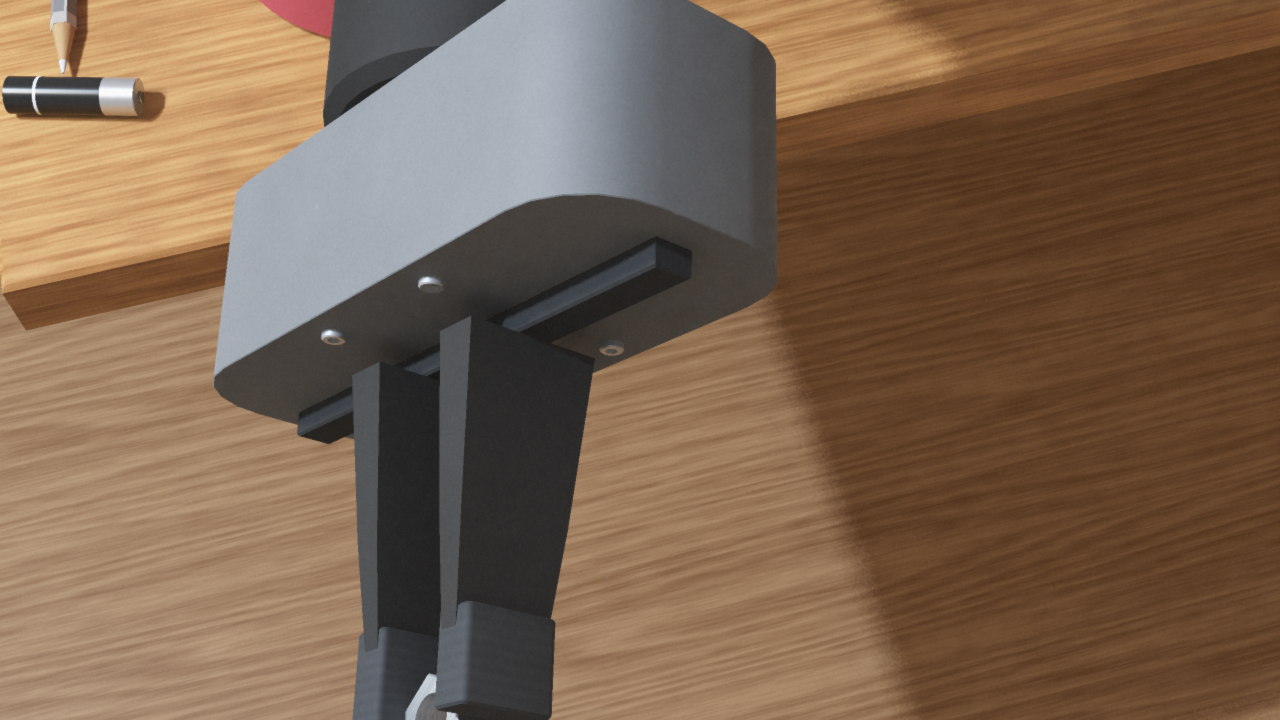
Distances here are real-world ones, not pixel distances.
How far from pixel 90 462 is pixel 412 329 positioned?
4.260 ft

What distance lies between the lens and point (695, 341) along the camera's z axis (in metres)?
1.61

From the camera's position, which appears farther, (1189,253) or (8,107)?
(1189,253)

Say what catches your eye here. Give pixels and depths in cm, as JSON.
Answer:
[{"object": "battery", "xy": [73, 95], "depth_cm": 66.1}]

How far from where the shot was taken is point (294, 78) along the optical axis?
2.226 feet

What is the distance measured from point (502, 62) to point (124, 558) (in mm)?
1294

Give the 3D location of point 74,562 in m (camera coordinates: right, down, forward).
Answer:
(-0.485, 0.174, 1.519)

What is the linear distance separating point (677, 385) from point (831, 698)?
0.32 meters

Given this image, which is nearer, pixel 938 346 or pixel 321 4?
pixel 321 4

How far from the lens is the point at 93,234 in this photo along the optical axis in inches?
25.40

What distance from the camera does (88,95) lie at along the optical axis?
0.66 m

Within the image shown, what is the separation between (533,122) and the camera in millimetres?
303

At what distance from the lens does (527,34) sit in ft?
1.02

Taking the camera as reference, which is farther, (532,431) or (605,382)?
(605,382)

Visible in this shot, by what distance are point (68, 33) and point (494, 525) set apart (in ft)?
1.44

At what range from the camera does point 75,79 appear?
664 mm

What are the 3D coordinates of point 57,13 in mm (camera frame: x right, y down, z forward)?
(-226, -134, 686)

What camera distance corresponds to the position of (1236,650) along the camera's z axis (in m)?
1.45
